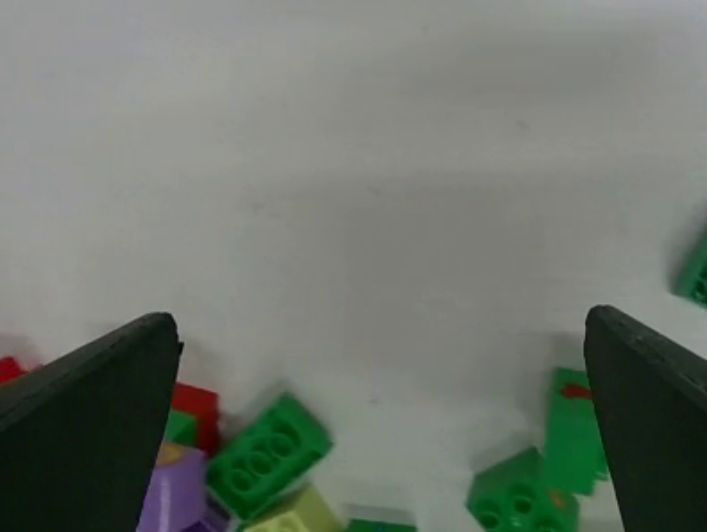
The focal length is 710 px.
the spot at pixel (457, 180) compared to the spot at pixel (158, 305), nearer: spot at pixel (457, 180)
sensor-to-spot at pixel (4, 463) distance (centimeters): 9.0
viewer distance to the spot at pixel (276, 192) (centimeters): 28.2
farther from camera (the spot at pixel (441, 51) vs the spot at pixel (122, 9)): spot at pixel (122, 9)
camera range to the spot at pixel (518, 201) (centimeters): 25.0
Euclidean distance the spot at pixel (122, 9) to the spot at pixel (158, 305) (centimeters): 12.6
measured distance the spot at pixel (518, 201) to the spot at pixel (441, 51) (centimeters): 6.0
